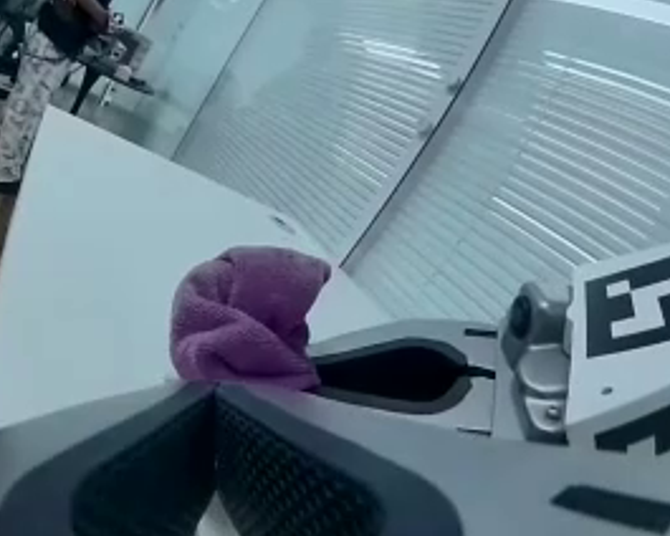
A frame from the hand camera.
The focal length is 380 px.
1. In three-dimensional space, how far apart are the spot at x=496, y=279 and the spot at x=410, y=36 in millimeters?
roughly 587mm
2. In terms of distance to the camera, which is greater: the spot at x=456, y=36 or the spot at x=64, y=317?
the spot at x=456, y=36
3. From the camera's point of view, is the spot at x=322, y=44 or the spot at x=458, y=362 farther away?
the spot at x=322, y=44
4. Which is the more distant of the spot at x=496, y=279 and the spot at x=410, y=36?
the spot at x=410, y=36
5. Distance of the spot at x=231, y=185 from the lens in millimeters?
roughly 1169mm
